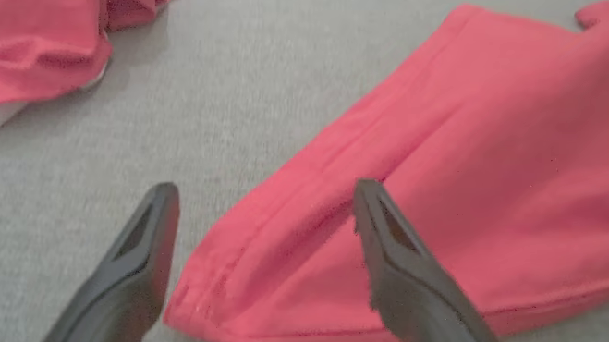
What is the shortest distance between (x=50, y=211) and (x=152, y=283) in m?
0.142

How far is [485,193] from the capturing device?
19.7 cm

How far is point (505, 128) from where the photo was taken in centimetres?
19.9

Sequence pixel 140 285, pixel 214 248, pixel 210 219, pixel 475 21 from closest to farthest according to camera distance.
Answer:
pixel 140 285 → pixel 214 248 → pixel 210 219 → pixel 475 21

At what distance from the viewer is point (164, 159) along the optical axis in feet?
0.710

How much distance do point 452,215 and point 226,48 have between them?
0.586 feet

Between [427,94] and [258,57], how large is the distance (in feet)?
0.357

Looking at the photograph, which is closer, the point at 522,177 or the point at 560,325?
the point at 560,325

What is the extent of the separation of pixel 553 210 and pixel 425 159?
63 mm

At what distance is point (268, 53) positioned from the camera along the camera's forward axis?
0.290m

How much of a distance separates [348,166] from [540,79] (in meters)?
0.094

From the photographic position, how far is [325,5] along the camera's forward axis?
0.350 metres

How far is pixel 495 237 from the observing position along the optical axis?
0.199 m

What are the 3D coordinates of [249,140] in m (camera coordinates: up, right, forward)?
(0.016, -0.028, 0.230)

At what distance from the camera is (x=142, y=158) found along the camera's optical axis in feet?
0.710

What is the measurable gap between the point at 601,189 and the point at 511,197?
4.0cm

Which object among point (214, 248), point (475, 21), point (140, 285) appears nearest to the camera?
point (140, 285)

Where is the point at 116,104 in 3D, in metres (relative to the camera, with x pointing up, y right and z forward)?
(0.037, -0.105, 0.243)

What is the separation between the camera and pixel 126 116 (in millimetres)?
237

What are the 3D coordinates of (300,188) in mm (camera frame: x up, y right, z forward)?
(-7, -2, 195)

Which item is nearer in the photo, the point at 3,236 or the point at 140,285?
the point at 140,285

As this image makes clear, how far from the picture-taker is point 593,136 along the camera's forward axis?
21.4 centimetres
